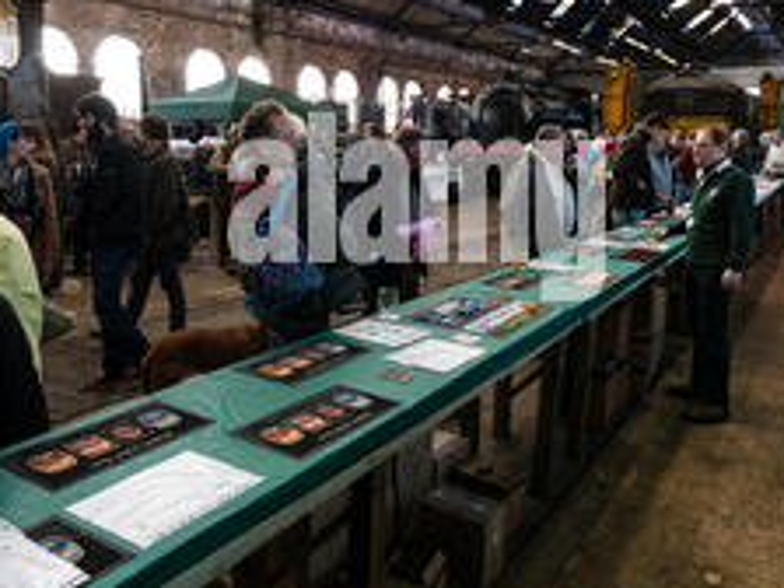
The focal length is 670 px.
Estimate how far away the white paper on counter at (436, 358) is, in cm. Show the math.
Endpoints: (386, 359), (486, 351)
Physical size ≈ 35.8 cm
Size in pixels = √((486 - 386)² + (359 - 351)²) = 100 px
Depth = focal length · physical size / size in pixels = 670 · 35.8 / 100 = 239.9 cm
